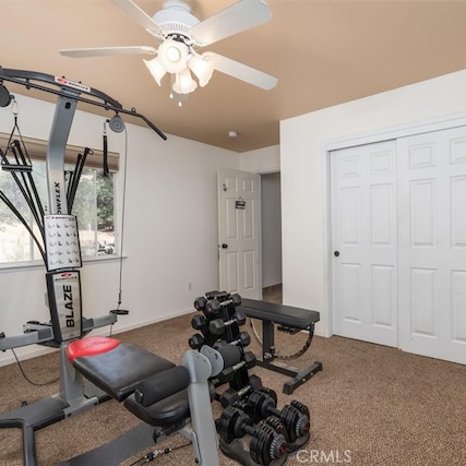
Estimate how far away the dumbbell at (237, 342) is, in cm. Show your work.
Edge pixels: (214, 347), (250, 335)
True size ~ 23.0 cm
Apparent size = sqrt((250 - 214)**2 + (347 - 335)**2) = 38 px
Focal length ~ 310 px
Depth = focal length * true size / apparent size = 310 * 23.0 / 38 = 187.6 cm
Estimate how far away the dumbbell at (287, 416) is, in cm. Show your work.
Edge pixels: (247, 394), (309, 438)
True size ~ 41.2 cm
Apparent size = sqrt((309 - 247)**2 + (438 - 394)**2) = 76 px
Depth = focal length * true size / apparent size = 310 * 41.2 / 76 = 168.1 cm
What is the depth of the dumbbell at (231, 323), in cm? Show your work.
Edge pixels: (208, 328), (246, 321)
True size ~ 23.2 cm
Apparent size = sqrt((246 - 208)**2 + (328 - 321)**2) = 39 px
Depth = focal length * true size / apparent size = 310 * 23.2 / 39 = 184.4 cm
